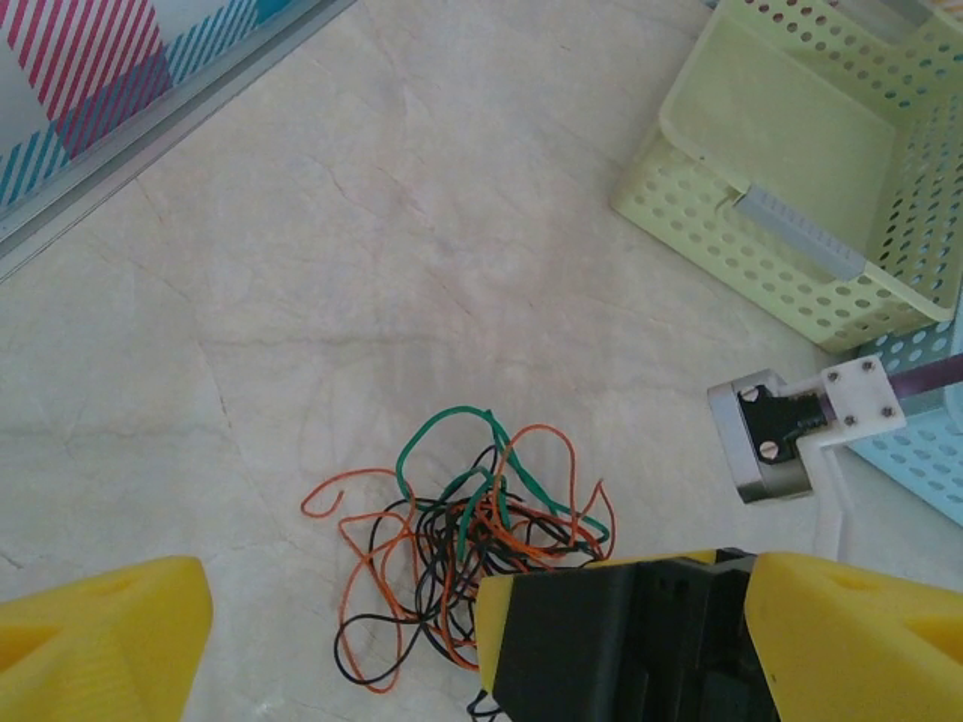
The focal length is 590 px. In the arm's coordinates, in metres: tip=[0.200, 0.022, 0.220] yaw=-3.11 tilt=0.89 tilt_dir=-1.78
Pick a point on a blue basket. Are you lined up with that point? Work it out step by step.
Blue basket: at (921, 455)
Going straight down, the gripper lands at: (350, 603)
Gap right in the picture ~ 0.323 m
Gap up in the picture ~ 0.079 m
Picture right, in the arm's axes = (cos(yaw), sin(yaw)) = (cos(-3.11), sin(-3.11)) = (-1.000, -0.032)
Picture up, in the arm's axes = (-sin(yaw), cos(yaw)) = (0.032, -1.000)
Move = gap right * picture right + gap up * picture up = 0.323 * (-1.000, -0.032) + 0.079 * (0.032, -1.000) = (-0.320, -0.089) m
New position = tip + move = (0.200, 0.022) + (-0.320, -0.089) = (-0.120, -0.067) m
Length of the move = sqrt((-0.320)**2 + (-0.089)**2) = 0.332 m
Lined up (within 0.02 m)? 0.332 >= 0.02, so no
